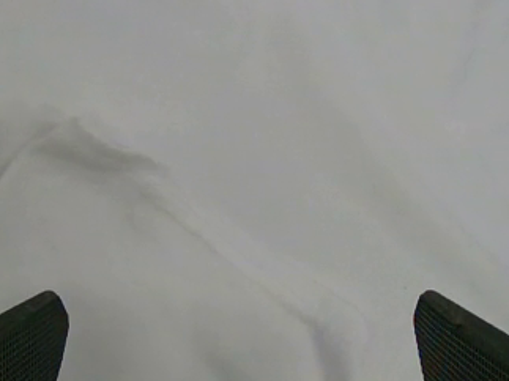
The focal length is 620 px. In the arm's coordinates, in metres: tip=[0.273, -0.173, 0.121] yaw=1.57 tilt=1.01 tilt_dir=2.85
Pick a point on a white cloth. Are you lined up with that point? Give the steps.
White cloth: pixel (197, 90)
Going straight down, the gripper lands at: (137, 296)
Offset right in the picture ≈ 0.023 m
Offset up in the picture ≈ 0.086 m
Picture right, in the arm's axes = (cos(yaw), sin(yaw)) = (cos(1.57), sin(1.57)) = (0.001, 1.000)
Picture up, in the arm's axes = (-sin(yaw), cos(yaw)) = (-1.000, 0.001)
Move = offset right × picture right + offset up × picture up = 0.023 × (0.001, 1.000) + 0.086 × (-1.000, 0.001) = (-0.086, 0.023) m
New position = tip + move = (0.273, -0.173) + (-0.086, 0.023) = (0.187, -0.150) m
Length of the move = √((-0.086)² + 0.023²) = 0.089 m
Lined up (within 0.02 m)? 0.089 ≥ 0.02, so no
